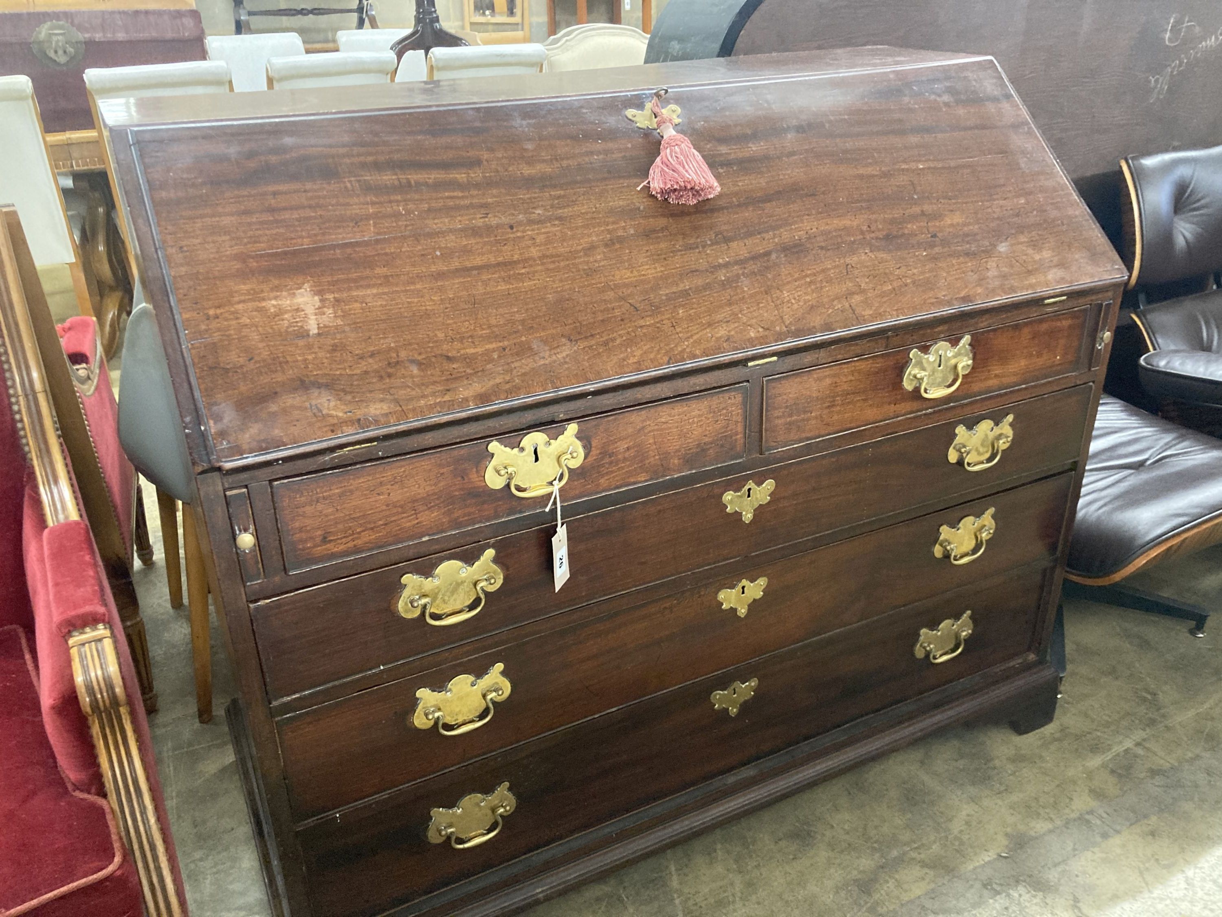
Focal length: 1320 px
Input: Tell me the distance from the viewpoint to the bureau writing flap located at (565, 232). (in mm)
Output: ~1502 mm
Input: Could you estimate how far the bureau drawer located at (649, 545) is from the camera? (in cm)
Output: ~156.7 cm
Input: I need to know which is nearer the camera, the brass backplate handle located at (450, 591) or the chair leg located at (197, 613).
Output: the brass backplate handle
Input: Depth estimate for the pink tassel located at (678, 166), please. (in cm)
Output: ~152.0 cm
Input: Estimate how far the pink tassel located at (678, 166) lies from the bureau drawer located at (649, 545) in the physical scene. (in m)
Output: ~0.444 m
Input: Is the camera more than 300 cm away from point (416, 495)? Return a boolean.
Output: false
